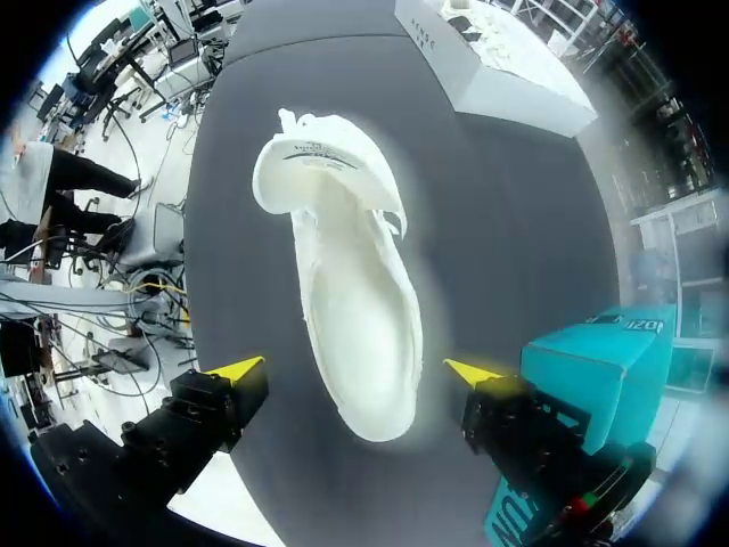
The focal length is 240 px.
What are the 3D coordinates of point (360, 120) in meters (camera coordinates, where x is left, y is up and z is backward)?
(-0.005, 0.197, -0.261)

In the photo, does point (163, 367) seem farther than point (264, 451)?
Yes

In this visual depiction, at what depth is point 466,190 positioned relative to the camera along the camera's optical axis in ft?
0.832

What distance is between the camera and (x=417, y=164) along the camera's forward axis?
0.838 ft

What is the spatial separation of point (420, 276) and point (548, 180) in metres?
0.269

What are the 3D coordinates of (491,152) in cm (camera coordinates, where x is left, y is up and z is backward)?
(-18.4, 16.8, -26.0)

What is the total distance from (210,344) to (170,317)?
0.894 meters

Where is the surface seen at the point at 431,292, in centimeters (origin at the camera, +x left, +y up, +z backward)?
(-7.8, -1.8, -24.3)

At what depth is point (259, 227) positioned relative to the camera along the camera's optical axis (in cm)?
24.8

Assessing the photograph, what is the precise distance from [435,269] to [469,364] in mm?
116

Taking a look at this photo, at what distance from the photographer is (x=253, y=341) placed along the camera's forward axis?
0.238 meters

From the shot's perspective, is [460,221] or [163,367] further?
[163,367]

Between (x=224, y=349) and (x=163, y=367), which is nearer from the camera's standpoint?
(x=224, y=349)

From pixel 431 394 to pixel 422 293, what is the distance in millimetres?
115

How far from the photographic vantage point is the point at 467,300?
243 mm

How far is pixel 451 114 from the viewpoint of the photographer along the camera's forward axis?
10.39 inches

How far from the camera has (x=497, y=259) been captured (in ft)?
0.811

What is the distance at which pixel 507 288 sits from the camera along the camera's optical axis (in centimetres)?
24.5

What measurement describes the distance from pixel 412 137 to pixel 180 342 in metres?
1.074

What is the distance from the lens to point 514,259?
0.248 meters

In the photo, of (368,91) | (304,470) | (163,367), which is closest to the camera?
(304,470)

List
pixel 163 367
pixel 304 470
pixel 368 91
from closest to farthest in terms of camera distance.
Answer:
pixel 304 470
pixel 368 91
pixel 163 367

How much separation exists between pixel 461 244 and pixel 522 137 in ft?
0.760
